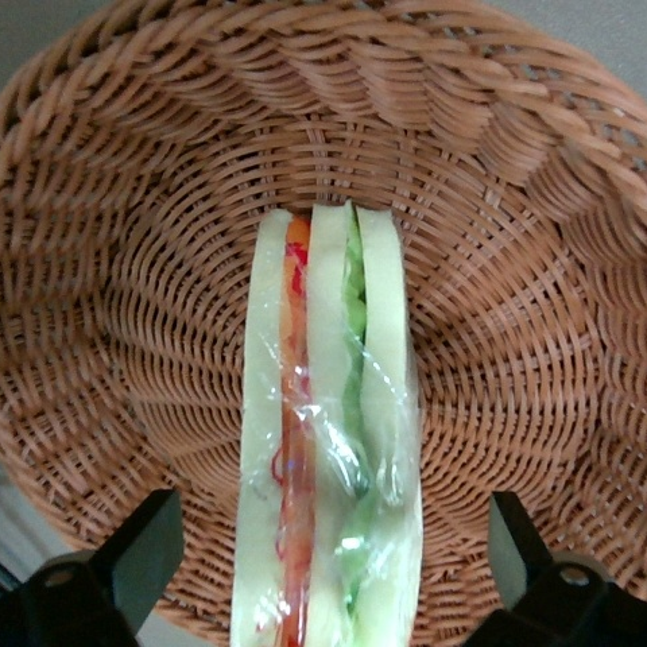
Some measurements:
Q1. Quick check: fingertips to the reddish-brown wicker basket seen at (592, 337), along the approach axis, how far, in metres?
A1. 0.039 m

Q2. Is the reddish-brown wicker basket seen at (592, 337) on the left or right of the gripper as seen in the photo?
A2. right

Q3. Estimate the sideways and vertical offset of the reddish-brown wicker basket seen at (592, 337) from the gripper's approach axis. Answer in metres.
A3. 0.092 m right / 0.044 m up

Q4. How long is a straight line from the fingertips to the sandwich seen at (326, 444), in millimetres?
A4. 25 mm

